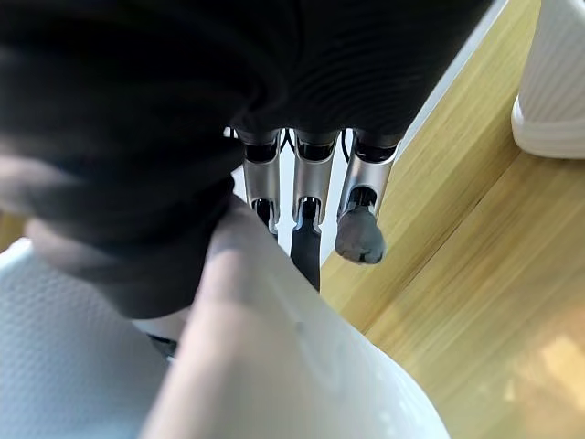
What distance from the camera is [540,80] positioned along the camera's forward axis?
5.69 inches

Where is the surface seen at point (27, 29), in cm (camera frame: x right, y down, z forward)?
(-2.6, -2.0, 2.7)

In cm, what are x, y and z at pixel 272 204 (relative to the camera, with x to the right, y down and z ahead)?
(-0.6, -1.2, 12.8)

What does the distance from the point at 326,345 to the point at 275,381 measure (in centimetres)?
1.4

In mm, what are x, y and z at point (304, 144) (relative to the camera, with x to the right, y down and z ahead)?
(8, -33, 108)

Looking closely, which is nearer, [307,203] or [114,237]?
[114,237]

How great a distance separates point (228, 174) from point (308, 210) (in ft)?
0.276

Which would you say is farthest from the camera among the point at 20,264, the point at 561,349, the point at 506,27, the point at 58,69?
the point at 506,27

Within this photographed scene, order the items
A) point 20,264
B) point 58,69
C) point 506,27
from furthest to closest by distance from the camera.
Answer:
point 506,27, point 20,264, point 58,69

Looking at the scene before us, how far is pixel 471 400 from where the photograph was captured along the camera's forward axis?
138 millimetres

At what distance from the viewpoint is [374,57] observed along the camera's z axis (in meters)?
0.046

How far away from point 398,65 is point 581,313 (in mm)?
143

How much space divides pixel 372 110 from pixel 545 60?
14.4cm

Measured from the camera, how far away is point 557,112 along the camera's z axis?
14.6cm

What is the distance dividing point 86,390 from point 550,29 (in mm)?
216

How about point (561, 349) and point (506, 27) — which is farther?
point (506, 27)

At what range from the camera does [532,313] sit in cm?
13.5

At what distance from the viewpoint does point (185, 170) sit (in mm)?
44

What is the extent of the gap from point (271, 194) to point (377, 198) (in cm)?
5.6

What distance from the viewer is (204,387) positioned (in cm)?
3.8

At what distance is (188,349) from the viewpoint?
1.71 inches

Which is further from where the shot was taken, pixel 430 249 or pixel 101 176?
pixel 430 249

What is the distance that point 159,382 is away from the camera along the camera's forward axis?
0.058m
